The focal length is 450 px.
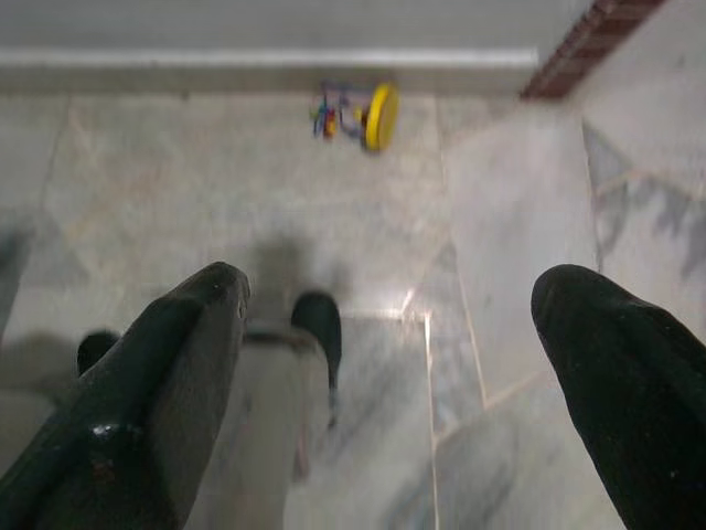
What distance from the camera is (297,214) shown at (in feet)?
2.156

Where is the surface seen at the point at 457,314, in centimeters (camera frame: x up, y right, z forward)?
(-7.7, 15.0, 64.2)

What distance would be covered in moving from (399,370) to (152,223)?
16.58 inches

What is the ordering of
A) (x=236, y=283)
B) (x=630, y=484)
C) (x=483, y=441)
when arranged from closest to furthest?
(x=630, y=484) → (x=236, y=283) → (x=483, y=441)

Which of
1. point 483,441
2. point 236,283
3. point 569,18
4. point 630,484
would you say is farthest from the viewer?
point 483,441

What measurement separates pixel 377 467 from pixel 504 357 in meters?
0.236

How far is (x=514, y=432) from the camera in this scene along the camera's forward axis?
2.046 feet

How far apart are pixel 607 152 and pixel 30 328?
0.890 meters

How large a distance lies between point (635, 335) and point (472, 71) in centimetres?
59.8

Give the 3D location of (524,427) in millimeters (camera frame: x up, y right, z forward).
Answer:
(-234, 240, 623)

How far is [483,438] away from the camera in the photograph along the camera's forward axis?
2.049ft

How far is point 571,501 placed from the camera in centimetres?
61.9

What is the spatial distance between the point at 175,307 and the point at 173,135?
66.7cm

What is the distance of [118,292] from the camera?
65.9 centimetres

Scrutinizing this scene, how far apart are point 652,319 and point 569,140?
2.193ft

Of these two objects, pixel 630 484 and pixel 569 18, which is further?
pixel 569 18

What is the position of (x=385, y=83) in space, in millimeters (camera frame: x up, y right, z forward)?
(248, 46, 624)

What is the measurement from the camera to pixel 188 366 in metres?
0.067

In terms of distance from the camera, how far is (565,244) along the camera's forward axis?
2.119 ft

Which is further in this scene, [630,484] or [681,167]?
[681,167]

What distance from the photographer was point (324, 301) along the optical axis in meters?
0.617

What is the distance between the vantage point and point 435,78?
2.007 feet

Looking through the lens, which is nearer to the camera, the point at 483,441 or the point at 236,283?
the point at 236,283
